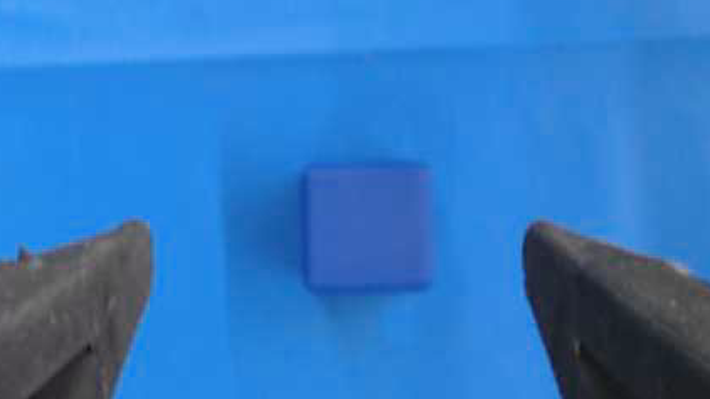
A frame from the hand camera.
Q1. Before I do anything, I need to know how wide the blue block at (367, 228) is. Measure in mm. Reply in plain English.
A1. Width-wise, the blue block at (367, 228) comes in at 41 mm.

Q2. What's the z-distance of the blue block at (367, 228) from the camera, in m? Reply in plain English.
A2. The estimated depth of the blue block at (367, 228) from the camera is 0.335 m.

